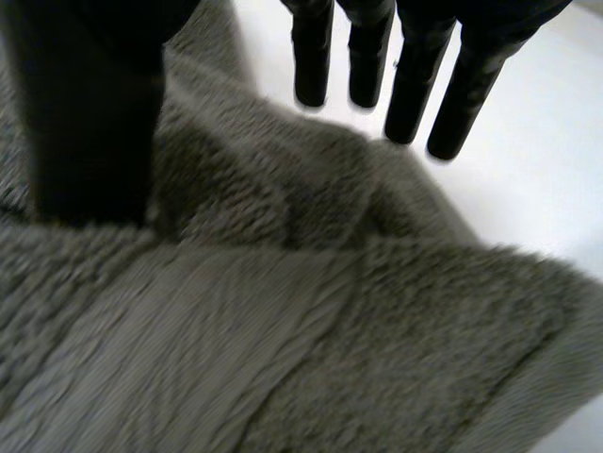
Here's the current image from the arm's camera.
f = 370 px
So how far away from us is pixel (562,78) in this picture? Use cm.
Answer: 38.2 centimeters
